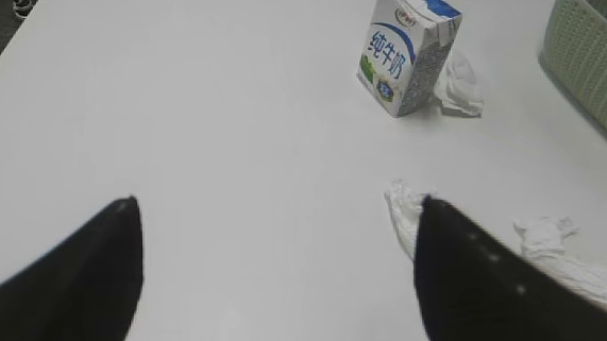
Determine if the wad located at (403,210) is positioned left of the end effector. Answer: no
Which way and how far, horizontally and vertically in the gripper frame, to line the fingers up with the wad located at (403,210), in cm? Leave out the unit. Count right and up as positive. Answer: [10.1, -15.4]
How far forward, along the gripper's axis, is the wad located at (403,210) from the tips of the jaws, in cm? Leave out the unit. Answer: 25.5
